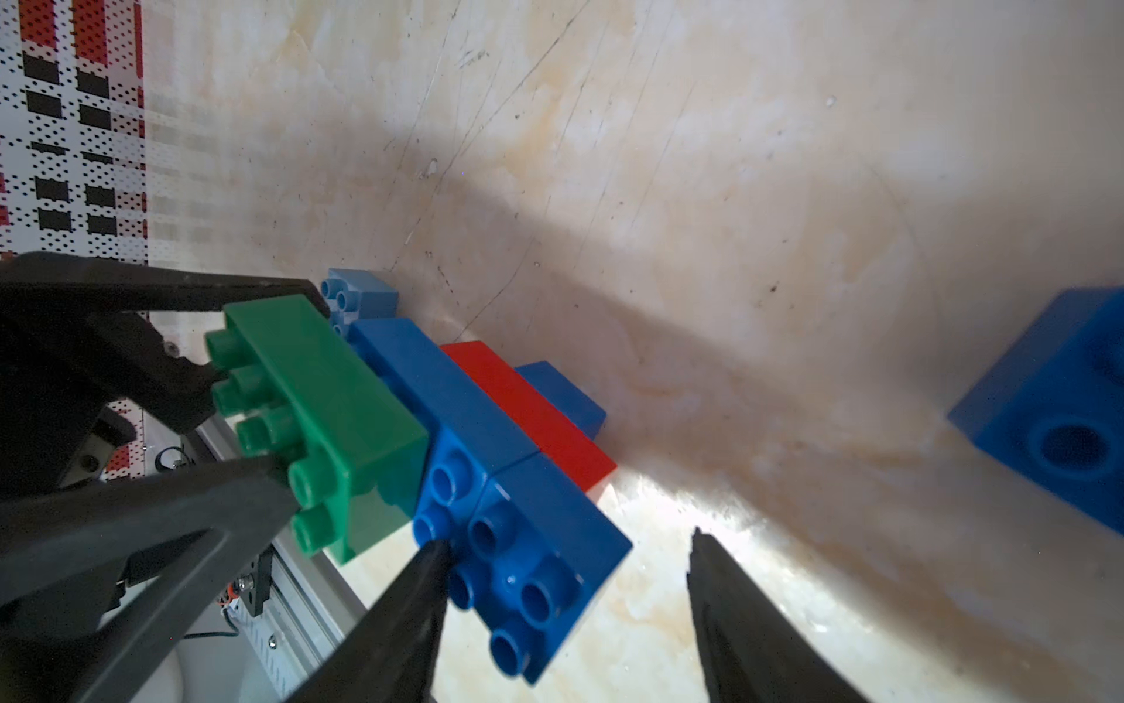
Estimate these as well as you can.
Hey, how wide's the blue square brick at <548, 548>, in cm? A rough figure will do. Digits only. 3
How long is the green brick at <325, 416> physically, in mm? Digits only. 69
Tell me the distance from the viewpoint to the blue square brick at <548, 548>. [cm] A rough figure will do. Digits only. 8
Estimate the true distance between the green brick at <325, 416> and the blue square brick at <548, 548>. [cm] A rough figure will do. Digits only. 6
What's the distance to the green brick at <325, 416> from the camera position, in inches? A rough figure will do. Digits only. 3
